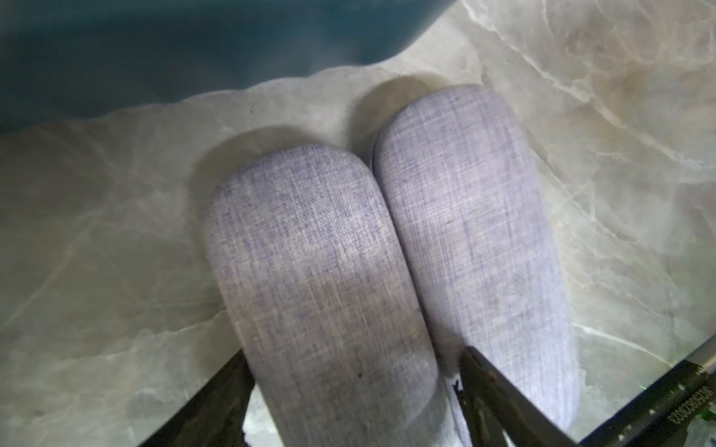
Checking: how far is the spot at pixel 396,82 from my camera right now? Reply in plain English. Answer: About 0.115 m.
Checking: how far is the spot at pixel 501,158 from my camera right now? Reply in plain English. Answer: About 0.092 m.
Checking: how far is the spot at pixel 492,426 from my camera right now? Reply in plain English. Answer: About 0.080 m.
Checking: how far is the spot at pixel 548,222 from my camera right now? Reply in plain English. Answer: About 0.099 m.
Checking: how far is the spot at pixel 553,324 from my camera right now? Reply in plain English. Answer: About 0.102 m.
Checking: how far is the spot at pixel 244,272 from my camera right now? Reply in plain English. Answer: About 0.075 m.
